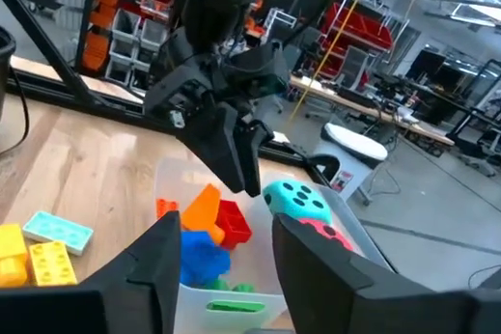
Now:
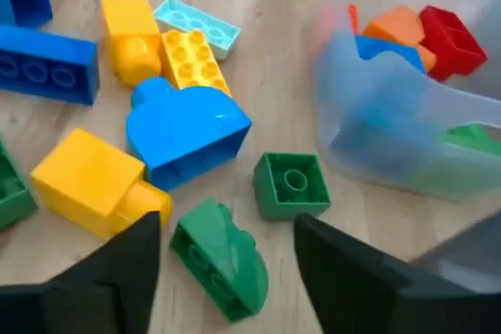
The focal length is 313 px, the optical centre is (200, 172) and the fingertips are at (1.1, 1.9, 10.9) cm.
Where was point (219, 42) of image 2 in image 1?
[75, 244]
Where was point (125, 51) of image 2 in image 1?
out of view
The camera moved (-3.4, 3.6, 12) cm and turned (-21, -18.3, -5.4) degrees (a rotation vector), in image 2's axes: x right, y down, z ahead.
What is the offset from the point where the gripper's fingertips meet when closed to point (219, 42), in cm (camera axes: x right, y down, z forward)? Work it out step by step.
Same point in image 1: (75, 244)
Lens distortion: small
With the camera's turn undone = (75, 244) rotated by (21, 18.3, 5.4) degrees = (182, 119)
Shift in y = 119 - 42 = 77 px
Pixels from centre = 119 - 172 = -53 px
Depth = (focal length · move down - pixels from centre · move ahead) / shift = (313 · 3.6 - (-53) · 12) / 77 = (1126.8 - (-636)) / 77 = 1762.8 / 77 = 22.9 cm
Right of the camera = (x - centre x) · depth / focal length = (219 - 200) · 22.9 / 313 = 1.4 cm
Down from the camera = (y - centre y) · depth / focal length = (42 - 172) · 22.9 / 313 = -9.5 cm
Offset = (right, down, depth) - fingertips = (1.4, -9.5, 22.9) - (1.1, 1.9, 10.9) = (0.3, -11.4, 12.0) cm
Would the fingertips close on that exact spot? no
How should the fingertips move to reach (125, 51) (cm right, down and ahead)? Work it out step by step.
Same point in image 1: out of view, so can't triangulate
Depth by eye ≈ 18.4 cm
Right of the camera = (x - centre x) · depth / focal length = (125 - 200) · 18.4 / 313 = -4.4 cm
Down from the camera = (y - centre y) · depth / focal length = (51 - 172) · 18.4 / 313 = -7.1 cm
Offset = (right, down, depth) - fingertips = (-4.4, -7.1, 18.4) - (1.1, 1.9, 10.9) = (-5.5, -9.0, 7.5) cm
Would the fingertips close on that exact spot? no
